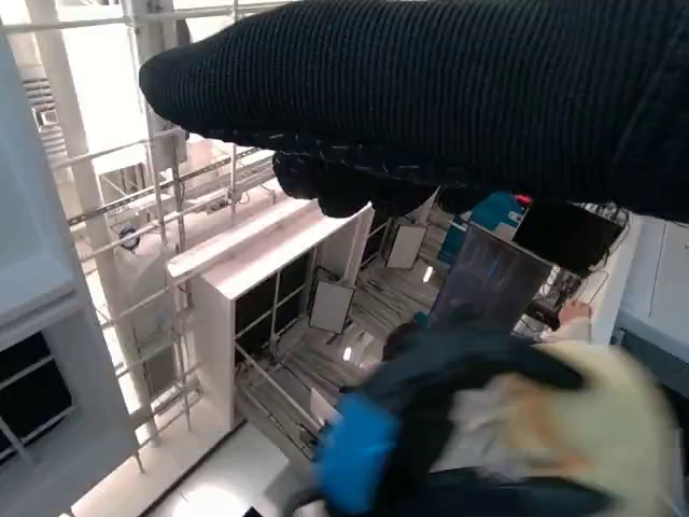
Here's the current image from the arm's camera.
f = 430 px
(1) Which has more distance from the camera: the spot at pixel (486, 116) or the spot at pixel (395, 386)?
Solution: spot at pixel (395, 386)
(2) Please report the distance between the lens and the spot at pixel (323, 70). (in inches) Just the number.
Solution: 2.7
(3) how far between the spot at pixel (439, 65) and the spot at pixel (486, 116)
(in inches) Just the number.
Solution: 0.4
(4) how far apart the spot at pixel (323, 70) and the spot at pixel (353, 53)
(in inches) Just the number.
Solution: 0.2
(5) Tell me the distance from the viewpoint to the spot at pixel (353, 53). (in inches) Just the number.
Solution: 2.6
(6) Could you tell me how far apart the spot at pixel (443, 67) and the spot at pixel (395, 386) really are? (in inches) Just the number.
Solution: 4.8
